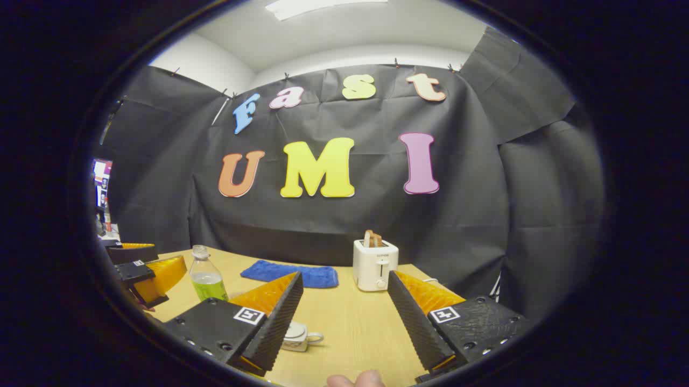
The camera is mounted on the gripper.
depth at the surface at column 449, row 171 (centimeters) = 65.8
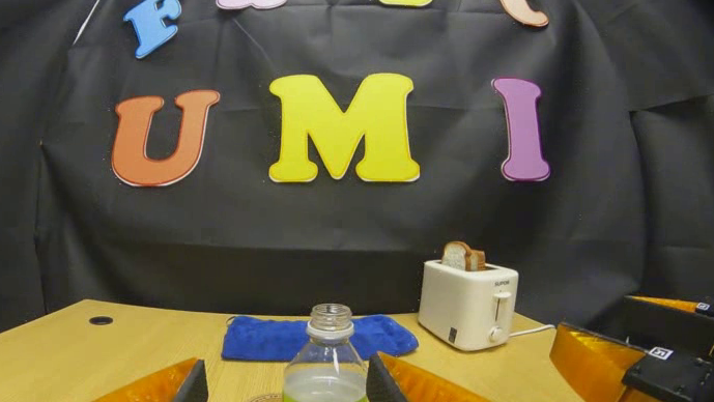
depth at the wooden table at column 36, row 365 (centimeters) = 22.9
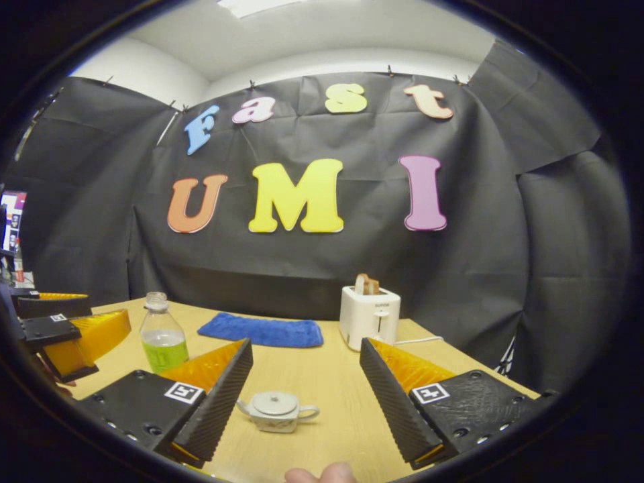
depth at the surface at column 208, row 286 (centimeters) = 74.9
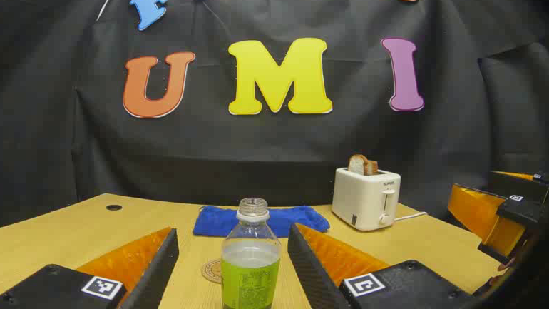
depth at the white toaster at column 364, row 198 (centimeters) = 48.8
